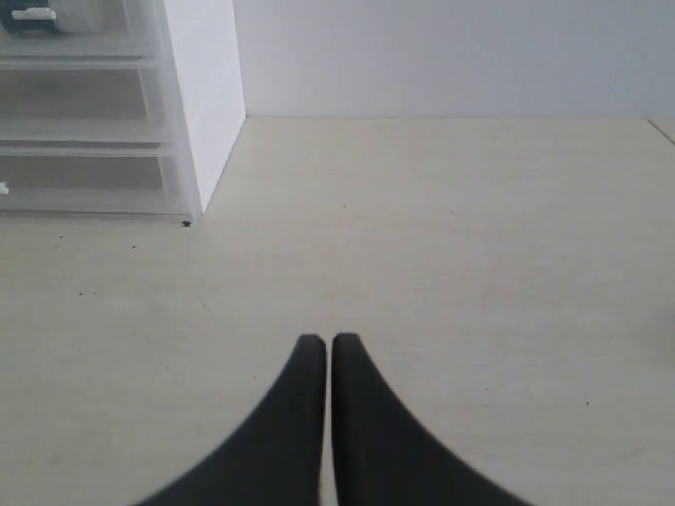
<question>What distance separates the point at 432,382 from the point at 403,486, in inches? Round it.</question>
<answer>Just about 11 in.</answer>
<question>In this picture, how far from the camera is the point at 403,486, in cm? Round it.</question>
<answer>That's 6 cm.</answer>
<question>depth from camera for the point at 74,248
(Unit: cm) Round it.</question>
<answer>The depth is 45 cm.</answer>
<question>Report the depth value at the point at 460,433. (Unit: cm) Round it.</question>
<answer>I'd say 30 cm.</answer>
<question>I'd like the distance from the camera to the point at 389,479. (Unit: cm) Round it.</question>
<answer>Roughly 6 cm from the viewpoint.</answer>
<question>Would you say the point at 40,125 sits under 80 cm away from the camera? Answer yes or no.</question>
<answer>Yes.</answer>
